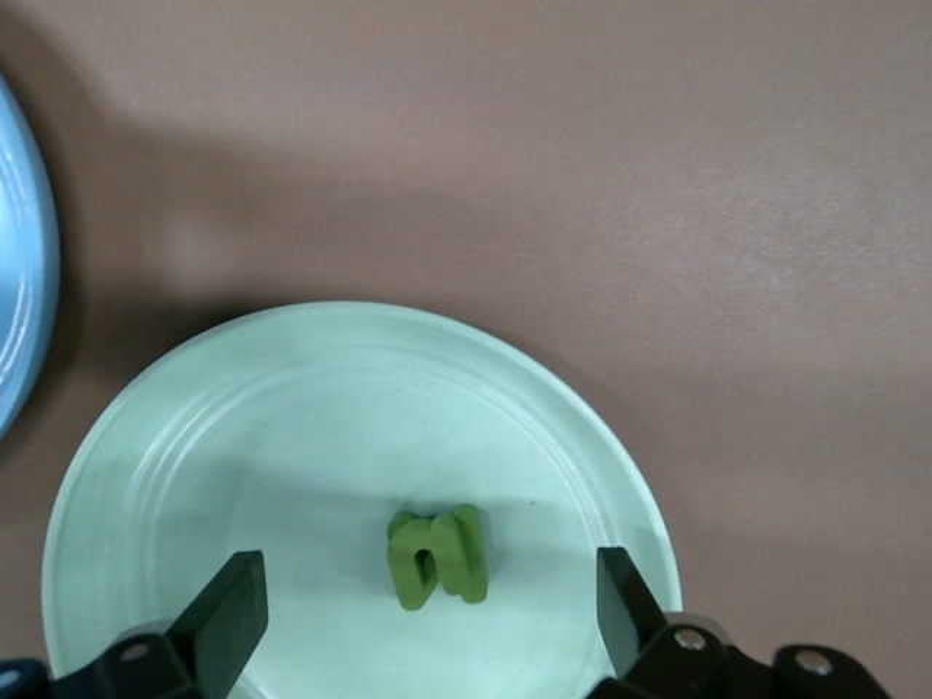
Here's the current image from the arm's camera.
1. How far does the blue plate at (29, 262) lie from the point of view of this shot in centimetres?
17
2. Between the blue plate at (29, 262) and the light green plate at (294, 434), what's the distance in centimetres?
10
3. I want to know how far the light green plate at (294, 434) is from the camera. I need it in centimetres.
19
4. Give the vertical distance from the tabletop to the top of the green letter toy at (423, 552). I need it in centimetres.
2
